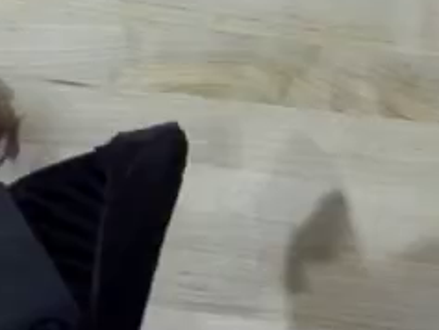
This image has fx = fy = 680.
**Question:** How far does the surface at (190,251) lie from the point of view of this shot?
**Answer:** 447 mm

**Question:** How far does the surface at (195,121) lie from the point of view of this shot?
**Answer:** 462 mm

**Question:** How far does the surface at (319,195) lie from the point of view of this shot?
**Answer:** 436 mm

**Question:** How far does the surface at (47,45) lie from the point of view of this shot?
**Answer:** 493 mm

